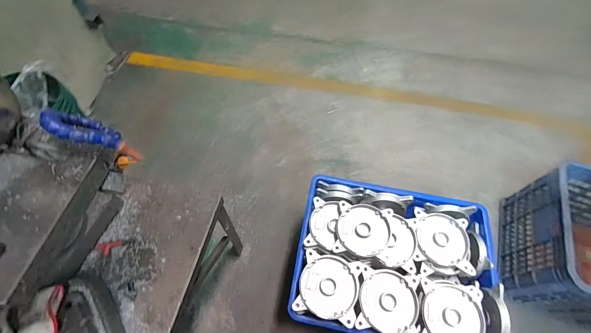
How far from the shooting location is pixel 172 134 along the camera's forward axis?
4.495 ft

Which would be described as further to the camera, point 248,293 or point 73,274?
point 248,293

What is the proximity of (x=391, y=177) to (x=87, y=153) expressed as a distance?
1177 millimetres

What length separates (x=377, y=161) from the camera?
4.334 ft

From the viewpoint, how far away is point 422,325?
0.697 m

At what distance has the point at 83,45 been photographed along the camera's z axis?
1.406m

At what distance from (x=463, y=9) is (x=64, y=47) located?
7.174 ft

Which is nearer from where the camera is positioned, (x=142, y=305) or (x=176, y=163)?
(x=142, y=305)

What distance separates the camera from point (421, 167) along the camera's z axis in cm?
128.2

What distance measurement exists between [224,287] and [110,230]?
19.74 inches

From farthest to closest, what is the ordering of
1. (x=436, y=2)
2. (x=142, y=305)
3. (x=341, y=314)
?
(x=436, y=2) → (x=341, y=314) → (x=142, y=305)

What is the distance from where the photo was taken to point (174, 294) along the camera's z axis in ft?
1.892

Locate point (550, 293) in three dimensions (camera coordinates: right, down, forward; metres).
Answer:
(0.810, 0.404, 0.898)

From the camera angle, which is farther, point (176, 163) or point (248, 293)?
point (176, 163)

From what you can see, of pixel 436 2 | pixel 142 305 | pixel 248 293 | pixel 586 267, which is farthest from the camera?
pixel 436 2

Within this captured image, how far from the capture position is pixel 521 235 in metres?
1.072

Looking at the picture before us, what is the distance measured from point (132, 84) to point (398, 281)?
155.6cm

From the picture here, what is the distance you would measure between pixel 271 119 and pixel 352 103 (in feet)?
1.580

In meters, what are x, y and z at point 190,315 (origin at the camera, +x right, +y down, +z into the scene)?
(-0.363, 0.515, 0.977)

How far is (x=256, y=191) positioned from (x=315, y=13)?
1258 mm

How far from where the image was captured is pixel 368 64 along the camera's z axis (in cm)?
166.1

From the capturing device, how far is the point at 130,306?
571 mm

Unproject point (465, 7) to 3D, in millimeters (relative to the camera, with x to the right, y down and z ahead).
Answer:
(1033, -967, 1716)
